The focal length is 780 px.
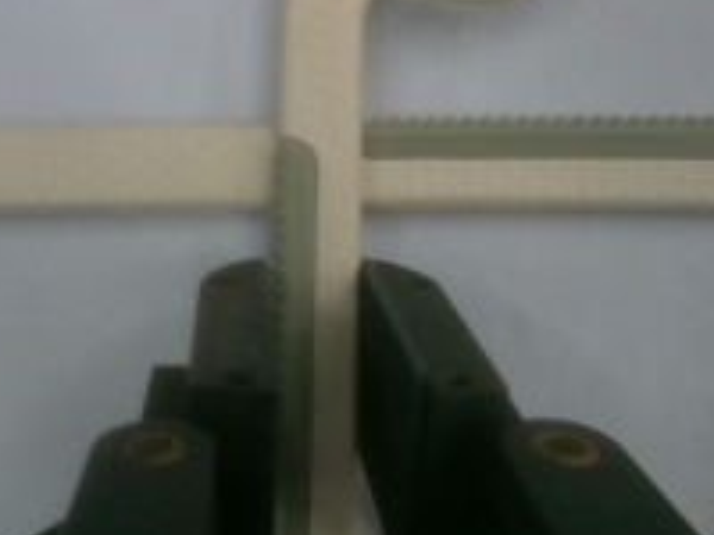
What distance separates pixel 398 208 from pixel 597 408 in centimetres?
4.2

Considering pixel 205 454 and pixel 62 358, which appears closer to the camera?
pixel 205 454

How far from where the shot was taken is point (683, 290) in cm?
11.7

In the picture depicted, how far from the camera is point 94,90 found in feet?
0.362

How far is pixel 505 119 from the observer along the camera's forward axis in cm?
11.3

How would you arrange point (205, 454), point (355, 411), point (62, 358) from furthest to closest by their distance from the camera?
point (62, 358) > point (355, 411) > point (205, 454)

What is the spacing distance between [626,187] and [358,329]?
1.88 inches

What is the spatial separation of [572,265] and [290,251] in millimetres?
46

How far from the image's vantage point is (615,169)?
11.4cm

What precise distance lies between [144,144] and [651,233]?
73 mm

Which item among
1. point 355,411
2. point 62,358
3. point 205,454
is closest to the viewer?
point 205,454

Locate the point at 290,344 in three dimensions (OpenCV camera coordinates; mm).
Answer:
(-8, 9, 88)

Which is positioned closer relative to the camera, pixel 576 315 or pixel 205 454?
pixel 205 454

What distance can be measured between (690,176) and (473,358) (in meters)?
0.056

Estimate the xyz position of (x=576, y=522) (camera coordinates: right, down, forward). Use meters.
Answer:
(0.016, 0.019, 0.060)

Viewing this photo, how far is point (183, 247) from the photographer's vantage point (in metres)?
0.112

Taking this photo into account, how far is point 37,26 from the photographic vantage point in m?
0.110

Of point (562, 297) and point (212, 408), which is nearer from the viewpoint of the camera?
point (212, 408)

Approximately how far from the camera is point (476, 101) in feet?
0.376

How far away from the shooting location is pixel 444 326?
0.081 meters

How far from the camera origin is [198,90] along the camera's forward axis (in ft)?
0.366

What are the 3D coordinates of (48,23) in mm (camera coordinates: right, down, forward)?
(-46, -36, 110)
